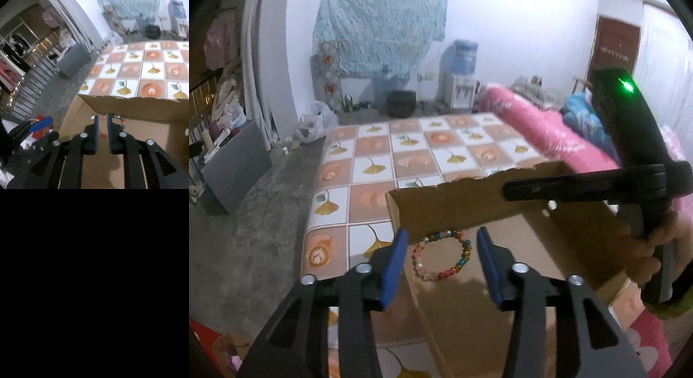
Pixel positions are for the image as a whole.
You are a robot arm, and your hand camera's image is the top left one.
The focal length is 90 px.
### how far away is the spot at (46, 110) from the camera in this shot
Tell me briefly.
The range from the camera to the spot at (46, 110) is 152 cm.

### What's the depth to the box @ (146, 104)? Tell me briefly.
The camera sees the box @ (146, 104) at a depth of 14 cm.

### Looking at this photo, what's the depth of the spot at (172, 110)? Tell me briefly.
Measured from the camera, the spot at (172, 110) is 12 cm away.

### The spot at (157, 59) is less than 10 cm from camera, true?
no

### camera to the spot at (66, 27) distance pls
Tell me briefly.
Seen from the camera, the spot at (66, 27) lies at a depth of 145 cm.

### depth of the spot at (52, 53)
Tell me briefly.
The estimated depth of the spot at (52, 53) from the camera is 219 cm.

